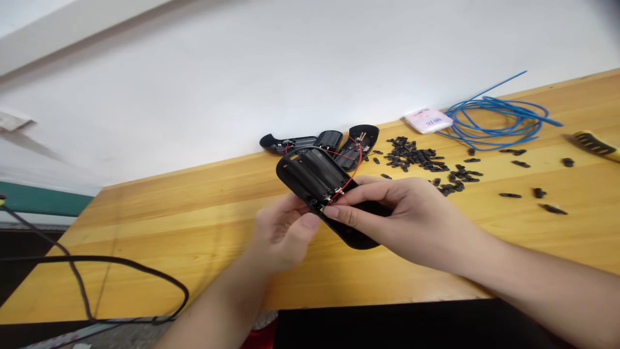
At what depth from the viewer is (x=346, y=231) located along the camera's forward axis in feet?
0.479

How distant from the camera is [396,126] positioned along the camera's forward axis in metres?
0.358

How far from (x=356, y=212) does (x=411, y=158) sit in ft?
0.771

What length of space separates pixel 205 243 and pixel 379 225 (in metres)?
0.332

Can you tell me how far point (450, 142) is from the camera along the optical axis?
298mm

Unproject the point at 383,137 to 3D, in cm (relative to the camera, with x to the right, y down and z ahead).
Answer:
(16.6, -11.3, 34.7)

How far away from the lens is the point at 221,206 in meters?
0.344

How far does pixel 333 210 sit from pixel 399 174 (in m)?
0.201

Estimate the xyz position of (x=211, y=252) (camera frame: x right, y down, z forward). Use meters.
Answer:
(-0.179, 0.185, 0.283)

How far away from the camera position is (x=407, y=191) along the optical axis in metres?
0.122

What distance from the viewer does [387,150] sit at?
1.057 ft

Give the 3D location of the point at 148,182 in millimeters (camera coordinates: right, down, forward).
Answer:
(-445, 26, 427)

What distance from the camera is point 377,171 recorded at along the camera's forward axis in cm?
29.8

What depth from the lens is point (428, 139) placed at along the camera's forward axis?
31.2cm

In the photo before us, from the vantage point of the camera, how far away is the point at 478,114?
0.334 m
